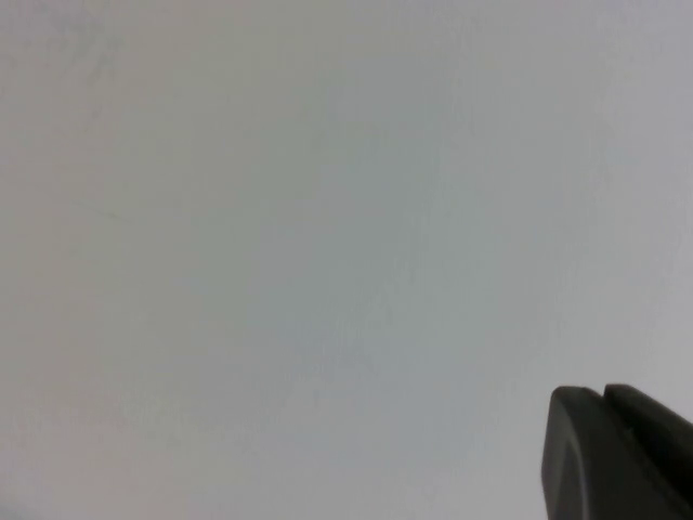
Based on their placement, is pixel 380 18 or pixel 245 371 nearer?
pixel 380 18

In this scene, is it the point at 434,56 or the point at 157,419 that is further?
the point at 157,419

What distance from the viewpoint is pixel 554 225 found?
445 mm

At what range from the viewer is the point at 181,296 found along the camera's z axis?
0.478 m

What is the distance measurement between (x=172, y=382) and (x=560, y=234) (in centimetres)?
30.1

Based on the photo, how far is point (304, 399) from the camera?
490 millimetres

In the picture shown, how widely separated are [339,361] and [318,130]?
167 mm

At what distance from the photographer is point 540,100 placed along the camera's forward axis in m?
0.425

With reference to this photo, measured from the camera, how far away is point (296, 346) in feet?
1.573

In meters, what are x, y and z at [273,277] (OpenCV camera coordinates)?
(-0.050, 0.007, 0.467)

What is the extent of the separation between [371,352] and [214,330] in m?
0.117

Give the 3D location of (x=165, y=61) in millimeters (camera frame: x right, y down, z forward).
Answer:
(-116, -136, 431)

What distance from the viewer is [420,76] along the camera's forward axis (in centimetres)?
42.3

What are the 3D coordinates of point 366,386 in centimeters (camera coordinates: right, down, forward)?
(1.8, 8.7, 48.5)

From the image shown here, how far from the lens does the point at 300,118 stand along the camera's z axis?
0.434 metres

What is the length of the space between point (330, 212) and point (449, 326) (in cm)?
11.8

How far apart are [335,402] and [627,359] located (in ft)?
0.693

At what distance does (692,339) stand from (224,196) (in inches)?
13.37

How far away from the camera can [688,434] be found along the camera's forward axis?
0.092 meters

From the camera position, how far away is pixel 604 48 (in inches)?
16.31

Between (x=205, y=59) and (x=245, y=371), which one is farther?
(x=245, y=371)
